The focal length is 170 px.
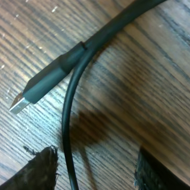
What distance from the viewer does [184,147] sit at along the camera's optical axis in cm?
8.9

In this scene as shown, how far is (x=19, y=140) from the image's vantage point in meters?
0.11

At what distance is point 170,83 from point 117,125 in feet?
0.11

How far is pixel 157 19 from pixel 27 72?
0.228ft

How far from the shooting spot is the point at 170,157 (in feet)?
0.30

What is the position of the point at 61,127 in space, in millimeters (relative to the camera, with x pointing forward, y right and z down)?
(94, -18, 18)

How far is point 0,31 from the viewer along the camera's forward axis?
0.288 feet

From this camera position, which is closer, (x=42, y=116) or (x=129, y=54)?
(x=129, y=54)

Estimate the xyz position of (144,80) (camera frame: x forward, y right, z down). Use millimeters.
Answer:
(82, 24, -7)

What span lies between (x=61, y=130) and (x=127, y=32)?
2.51 inches

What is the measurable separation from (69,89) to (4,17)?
48 millimetres

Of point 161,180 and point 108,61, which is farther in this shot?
point 108,61

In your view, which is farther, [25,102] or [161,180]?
[25,102]

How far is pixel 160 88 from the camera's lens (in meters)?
0.08

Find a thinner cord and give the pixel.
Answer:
(65, 121)

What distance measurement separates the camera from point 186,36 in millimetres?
72

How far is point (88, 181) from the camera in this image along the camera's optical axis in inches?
4.29

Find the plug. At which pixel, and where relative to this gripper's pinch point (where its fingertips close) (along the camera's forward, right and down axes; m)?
[45, 79], offset (-0.018, -0.024, -0.041)

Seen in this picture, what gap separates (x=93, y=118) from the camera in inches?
3.68
